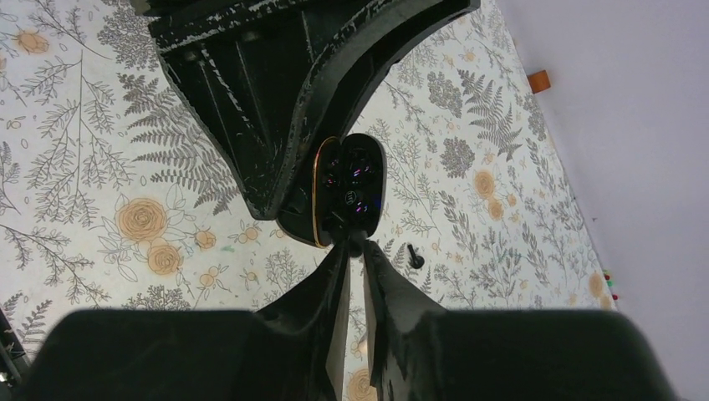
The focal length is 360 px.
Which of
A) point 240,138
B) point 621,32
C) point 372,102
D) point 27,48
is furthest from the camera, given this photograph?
point 621,32

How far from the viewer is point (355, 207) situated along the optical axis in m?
0.174

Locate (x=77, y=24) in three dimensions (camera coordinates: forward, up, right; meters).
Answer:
(0.323, 0.162, -0.253)

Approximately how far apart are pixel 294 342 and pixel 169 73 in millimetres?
126

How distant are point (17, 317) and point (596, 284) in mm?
753

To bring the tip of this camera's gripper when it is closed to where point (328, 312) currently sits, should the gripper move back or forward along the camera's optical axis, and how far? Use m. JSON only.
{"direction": "back", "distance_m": 0.072}

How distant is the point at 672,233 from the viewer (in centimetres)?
53.4

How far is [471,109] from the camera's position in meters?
0.527

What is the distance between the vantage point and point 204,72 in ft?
0.442

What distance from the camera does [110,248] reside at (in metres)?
0.315

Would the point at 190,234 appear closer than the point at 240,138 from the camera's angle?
No

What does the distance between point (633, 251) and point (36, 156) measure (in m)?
0.792

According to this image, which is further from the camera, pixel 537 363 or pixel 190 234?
pixel 190 234

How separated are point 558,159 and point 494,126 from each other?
149mm

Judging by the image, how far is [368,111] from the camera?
448 millimetres

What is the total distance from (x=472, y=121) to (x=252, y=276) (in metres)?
0.371

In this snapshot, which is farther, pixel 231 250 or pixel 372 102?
pixel 372 102

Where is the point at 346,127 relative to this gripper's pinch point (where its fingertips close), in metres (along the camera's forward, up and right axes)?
(0.013, 0.053, -0.004)

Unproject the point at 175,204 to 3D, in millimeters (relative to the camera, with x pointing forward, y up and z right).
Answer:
(342, 0, -173)

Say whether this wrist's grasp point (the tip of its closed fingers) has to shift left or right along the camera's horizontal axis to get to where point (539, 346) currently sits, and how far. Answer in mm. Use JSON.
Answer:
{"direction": "right", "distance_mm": 17}

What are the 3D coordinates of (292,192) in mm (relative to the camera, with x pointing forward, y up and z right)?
(159, 5, -29)

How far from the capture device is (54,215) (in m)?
0.300

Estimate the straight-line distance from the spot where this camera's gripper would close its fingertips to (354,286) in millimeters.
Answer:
274

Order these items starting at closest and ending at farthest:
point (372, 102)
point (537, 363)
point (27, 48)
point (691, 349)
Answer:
point (537, 363) → point (27, 48) → point (372, 102) → point (691, 349)

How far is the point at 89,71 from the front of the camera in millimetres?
322

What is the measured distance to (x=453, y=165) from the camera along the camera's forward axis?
50.0 cm

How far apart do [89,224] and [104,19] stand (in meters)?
0.190
